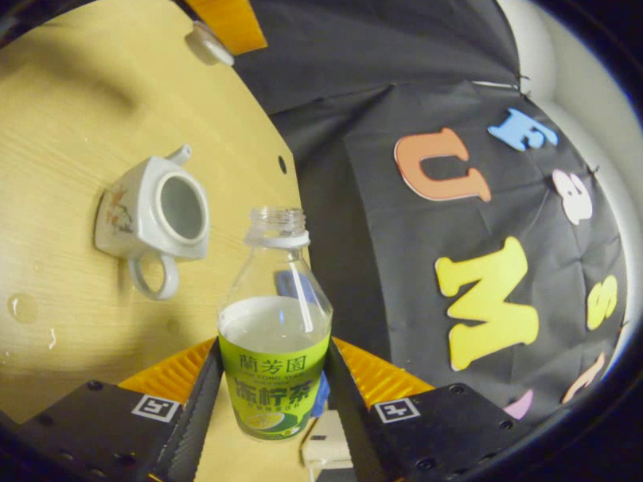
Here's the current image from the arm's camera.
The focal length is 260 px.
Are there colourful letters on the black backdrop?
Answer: Yes, several colourful letters are attached to it.
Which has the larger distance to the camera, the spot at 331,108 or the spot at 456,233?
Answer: the spot at 331,108
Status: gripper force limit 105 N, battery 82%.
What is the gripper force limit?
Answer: 105 N
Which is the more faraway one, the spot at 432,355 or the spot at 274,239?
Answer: the spot at 432,355
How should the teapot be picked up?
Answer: Gently, by its handle.
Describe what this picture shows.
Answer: A gripper with orange and black fingers is at a clear plastic drink container with a green label, near a white teapot on a pale wooden surface, with a black backdrop bearing cut-out letters.
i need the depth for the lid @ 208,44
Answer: 10.1 cm
